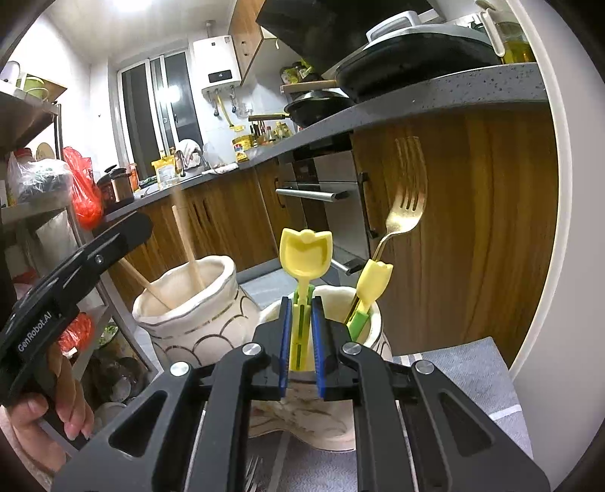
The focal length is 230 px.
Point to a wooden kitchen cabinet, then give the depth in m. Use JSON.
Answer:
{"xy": [492, 211], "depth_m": 0.231}

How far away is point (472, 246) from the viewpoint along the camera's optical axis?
0.927 feet

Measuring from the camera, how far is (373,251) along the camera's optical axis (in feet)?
1.80

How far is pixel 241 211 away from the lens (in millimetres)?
1463

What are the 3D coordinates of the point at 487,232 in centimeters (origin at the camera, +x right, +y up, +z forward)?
(26.4, 2.3, 25.0)

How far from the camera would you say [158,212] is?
1259 mm

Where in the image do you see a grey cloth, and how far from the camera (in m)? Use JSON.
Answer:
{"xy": [465, 363], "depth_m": 0.170}

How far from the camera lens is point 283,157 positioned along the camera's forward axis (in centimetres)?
96.0

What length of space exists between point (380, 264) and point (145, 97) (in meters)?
2.44

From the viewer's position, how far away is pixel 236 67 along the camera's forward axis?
1.47m

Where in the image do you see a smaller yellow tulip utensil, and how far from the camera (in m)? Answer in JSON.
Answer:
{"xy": [373, 279], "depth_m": 0.127}

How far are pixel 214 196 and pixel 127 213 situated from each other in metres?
0.59

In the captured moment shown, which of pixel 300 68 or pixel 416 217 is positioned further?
pixel 300 68

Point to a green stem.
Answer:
(310, 295)

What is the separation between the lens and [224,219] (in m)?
1.43

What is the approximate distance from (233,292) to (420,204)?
0.412ft

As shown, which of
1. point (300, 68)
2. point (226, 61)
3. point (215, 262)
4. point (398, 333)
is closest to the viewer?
point (215, 262)

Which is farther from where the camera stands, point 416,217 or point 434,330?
point 434,330

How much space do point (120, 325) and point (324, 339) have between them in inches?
37.03

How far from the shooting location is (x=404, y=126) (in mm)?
320

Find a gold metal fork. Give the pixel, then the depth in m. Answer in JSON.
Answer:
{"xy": [407, 204], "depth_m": 0.129}

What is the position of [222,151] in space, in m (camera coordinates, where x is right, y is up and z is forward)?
(-0.644, 0.801, 1.740)
